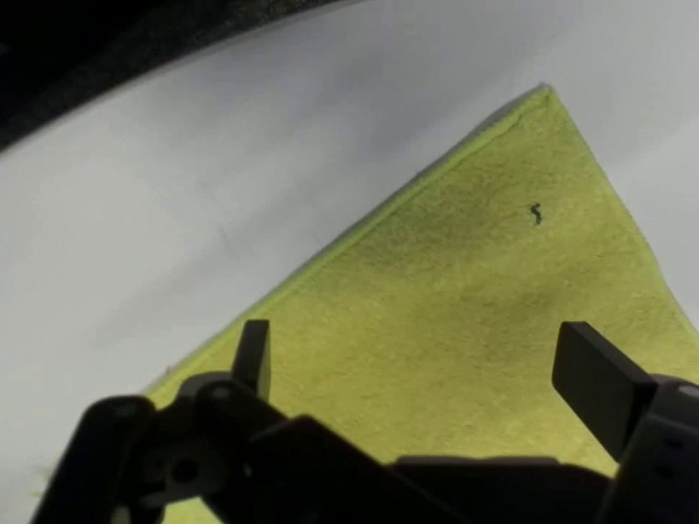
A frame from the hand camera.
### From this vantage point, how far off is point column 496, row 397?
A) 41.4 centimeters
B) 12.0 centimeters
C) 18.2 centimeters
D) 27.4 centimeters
D)

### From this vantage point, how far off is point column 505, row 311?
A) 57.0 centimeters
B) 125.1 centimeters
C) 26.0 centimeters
C)

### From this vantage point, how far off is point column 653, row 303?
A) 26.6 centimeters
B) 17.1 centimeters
A)

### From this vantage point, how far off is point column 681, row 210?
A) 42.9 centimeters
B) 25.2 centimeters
B)

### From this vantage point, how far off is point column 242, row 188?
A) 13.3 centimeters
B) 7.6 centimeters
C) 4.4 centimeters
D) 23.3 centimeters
D)

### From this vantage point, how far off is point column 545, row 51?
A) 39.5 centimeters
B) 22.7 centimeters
B)

